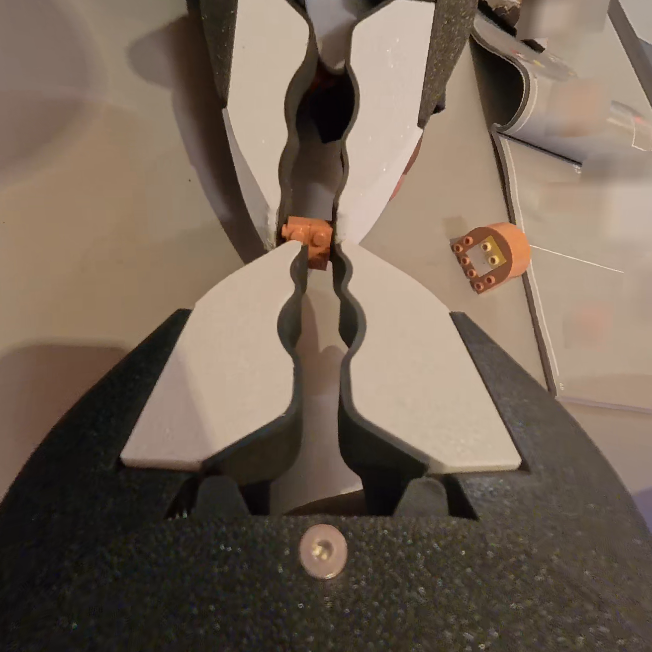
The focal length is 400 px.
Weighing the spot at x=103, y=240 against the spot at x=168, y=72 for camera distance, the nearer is the spot at x=103, y=240.
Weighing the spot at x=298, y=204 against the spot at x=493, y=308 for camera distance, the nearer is the spot at x=298, y=204.
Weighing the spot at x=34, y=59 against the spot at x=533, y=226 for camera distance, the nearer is the spot at x=34, y=59.
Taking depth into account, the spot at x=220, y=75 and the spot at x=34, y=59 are 102 mm apart.
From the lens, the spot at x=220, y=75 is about 130 mm away.
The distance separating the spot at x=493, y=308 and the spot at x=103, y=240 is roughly 194 mm.
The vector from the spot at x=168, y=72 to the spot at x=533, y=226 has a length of 235 mm.
